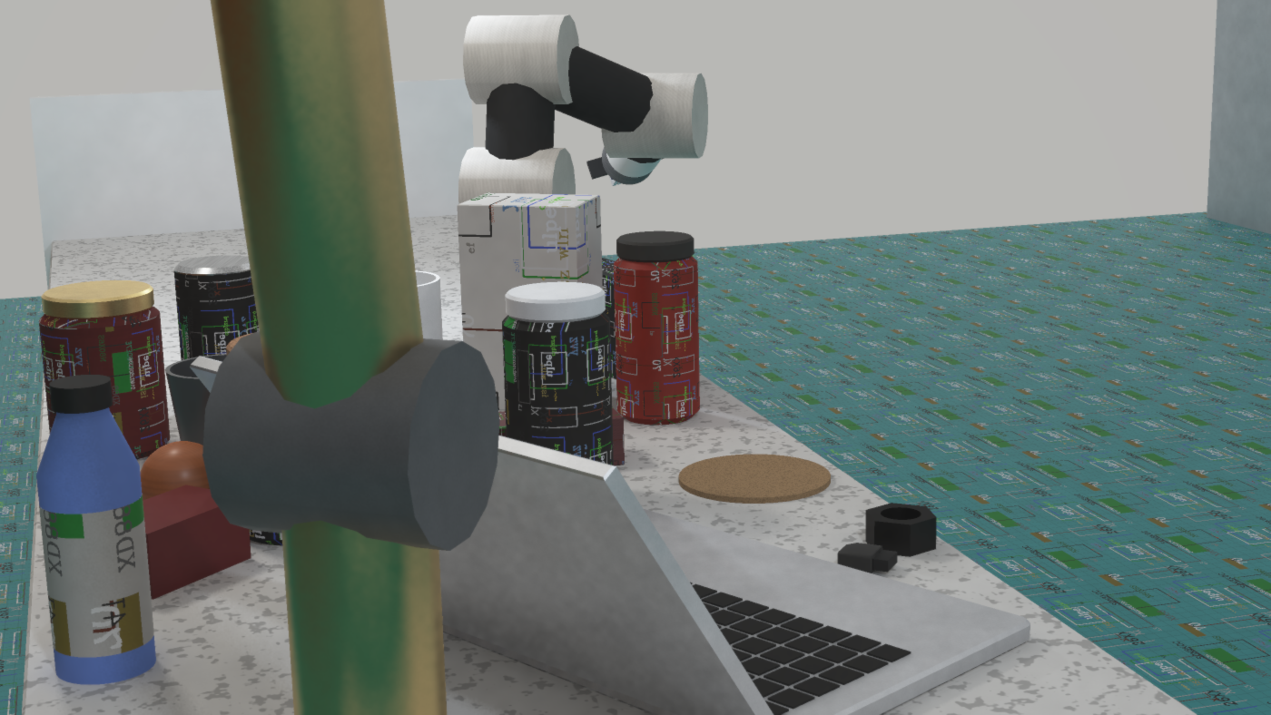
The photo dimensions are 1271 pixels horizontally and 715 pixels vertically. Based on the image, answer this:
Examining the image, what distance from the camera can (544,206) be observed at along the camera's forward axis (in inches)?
56.10

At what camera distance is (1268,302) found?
5.02 metres

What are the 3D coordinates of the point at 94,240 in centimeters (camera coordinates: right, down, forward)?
(-68.8, -14.8, 235.0)

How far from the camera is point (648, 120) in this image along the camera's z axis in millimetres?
1740

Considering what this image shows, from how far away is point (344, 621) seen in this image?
66.7 cm

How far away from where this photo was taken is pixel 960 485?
344.9cm

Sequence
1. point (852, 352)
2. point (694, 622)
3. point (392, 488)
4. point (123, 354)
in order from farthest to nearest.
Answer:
point (852, 352) > point (123, 354) > point (694, 622) > point (392, 488)

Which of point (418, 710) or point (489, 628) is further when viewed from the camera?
point (489, 628)

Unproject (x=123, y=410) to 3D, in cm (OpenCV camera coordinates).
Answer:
(-37.1, 3.8, 133.7)

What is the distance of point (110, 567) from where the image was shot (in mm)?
937

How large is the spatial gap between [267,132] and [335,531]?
145 millimetres

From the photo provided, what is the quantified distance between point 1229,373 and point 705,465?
3.24m

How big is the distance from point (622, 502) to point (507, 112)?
0.98 m

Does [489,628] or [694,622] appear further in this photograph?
[489,628]

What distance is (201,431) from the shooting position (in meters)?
1.24

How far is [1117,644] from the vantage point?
2.68 meters

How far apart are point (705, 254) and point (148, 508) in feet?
16.04
